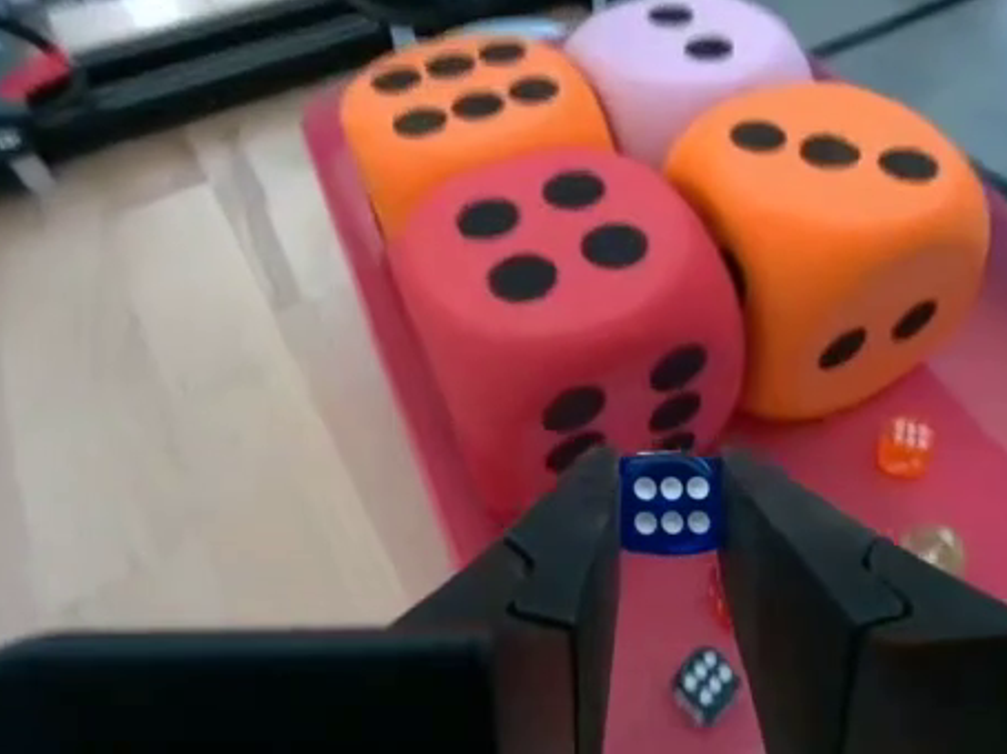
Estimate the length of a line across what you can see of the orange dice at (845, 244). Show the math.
Physical size ≈ 9.8 cm
Edges: (794, 85), (890, 382)
Size in the image = √((890 − 794)² + (382 − 85)²) = 312 px
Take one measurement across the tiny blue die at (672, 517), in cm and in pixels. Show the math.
Physical size ≈ 1.4 cm
Edges: (672, 453), (672, 555)
Size in the image = 555 − 453 = 102 px
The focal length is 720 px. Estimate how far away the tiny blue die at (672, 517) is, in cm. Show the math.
Distance from the camera = focal length × physical size ÷ size in the image = 720 × 1.4 ÷ 102 = 9.9 cm
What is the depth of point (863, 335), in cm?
20.8
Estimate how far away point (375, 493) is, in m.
0.229
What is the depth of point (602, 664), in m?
0.081
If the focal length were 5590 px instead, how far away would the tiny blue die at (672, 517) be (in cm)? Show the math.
Distance from the camera = focal length × physical size ÷ size in the image = 5590 × 1.4 ÷ 102 = 76.7 cm
